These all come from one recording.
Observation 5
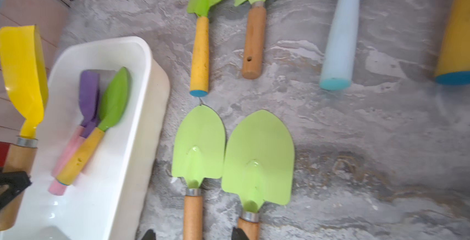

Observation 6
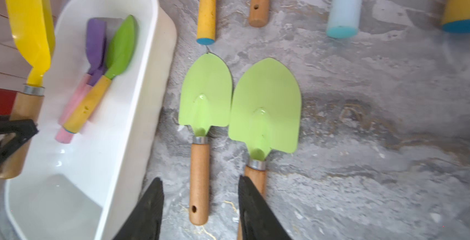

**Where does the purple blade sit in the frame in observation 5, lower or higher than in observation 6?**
lower

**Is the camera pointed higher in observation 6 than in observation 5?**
no

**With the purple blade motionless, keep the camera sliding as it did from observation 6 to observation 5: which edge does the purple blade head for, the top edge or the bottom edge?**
the bottom edge

